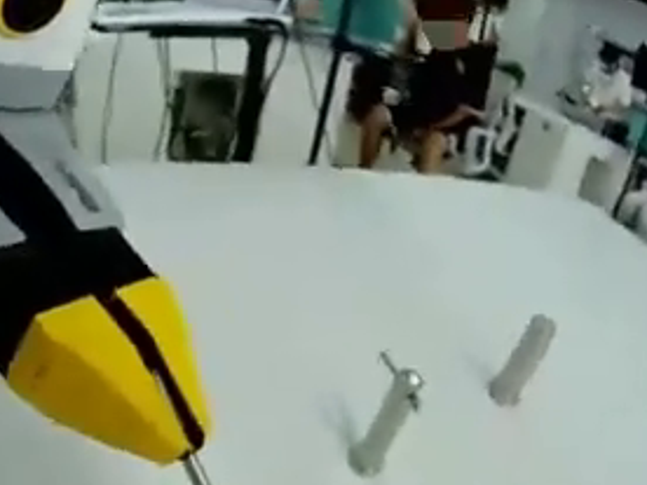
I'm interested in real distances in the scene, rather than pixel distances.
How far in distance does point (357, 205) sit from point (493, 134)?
3.465 meters

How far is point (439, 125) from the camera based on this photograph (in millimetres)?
2391

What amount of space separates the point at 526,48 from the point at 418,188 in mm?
5520

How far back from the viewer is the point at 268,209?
48.6 cm

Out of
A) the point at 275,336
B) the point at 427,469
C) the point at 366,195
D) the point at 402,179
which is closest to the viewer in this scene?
the point at 427,469

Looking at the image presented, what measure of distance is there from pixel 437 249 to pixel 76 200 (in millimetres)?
418

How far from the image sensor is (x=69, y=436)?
0.202 meters

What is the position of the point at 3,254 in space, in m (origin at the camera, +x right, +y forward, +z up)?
(-0.075, 0.100, -0.001)

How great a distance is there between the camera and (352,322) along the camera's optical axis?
0.354 m

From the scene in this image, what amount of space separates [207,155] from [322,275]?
215.9cm

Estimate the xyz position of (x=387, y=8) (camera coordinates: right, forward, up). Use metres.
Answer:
(0.287, 1.713, 0.873)

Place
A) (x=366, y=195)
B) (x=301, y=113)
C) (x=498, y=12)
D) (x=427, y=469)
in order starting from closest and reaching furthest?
(x=427, y=469), (x=366, y=195), (x=301, y=113), (x=498, y=12)

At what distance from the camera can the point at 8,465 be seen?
0.577ft

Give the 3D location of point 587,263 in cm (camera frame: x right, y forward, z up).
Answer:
(37.6, 62.8, -1.3)

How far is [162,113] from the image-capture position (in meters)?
1.936

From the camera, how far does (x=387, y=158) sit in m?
2.450

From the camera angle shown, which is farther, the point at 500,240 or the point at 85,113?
the point at 85,113

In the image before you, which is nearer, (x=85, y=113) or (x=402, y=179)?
(x=402, y=179)

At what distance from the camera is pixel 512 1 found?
17.035ft

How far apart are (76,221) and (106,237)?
1.1 centimetres

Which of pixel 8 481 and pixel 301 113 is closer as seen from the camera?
pixel 8 481

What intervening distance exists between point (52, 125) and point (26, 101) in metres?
0.014

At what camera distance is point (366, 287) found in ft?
1.318
